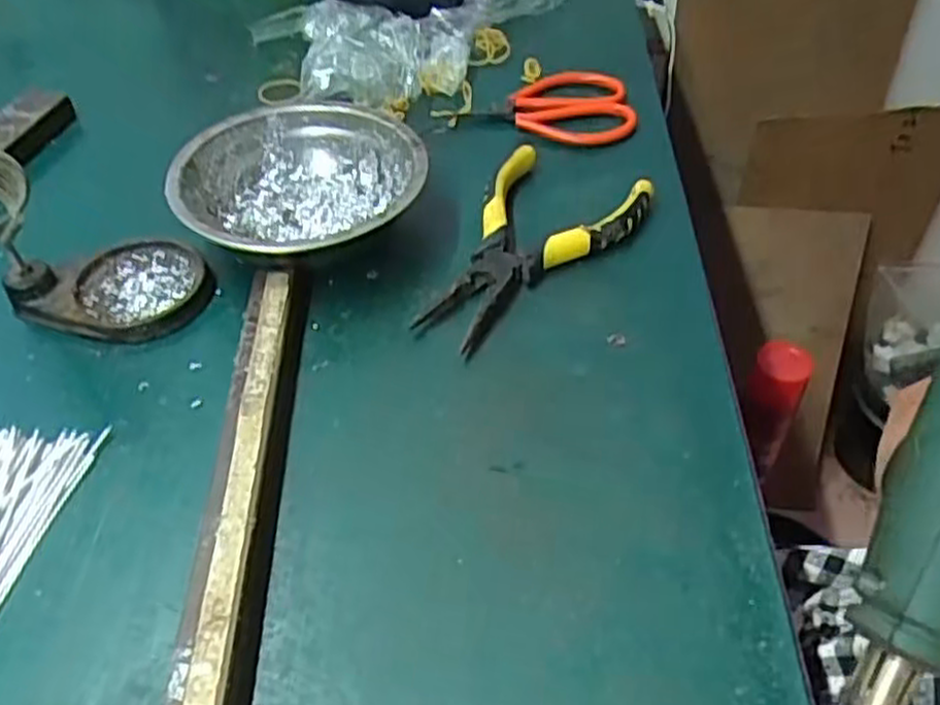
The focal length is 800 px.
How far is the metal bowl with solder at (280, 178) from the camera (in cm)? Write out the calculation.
Edges: (163, 191), (429, 161)
True size parallel to the image plane ~ 14.0 cm
Apparent size = sqrt((429 - 163)**2 + (191 - 161)**2) = 268 px
Distance = focal length * true size / apparent size = 800 * 14.0 / 268 = 41.8 cm
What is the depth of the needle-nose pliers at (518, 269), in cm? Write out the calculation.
Edges: (411, 328), (651, 181)
True size parallel to the image plane ~ 14.3 cm
Apparent size = sqrt((651 - 411)**2 + (328 - 181)**2) = 281 px
Distance = focal length * true size / apparent size = 800 * 14.3 / 281 = 40.7 cm
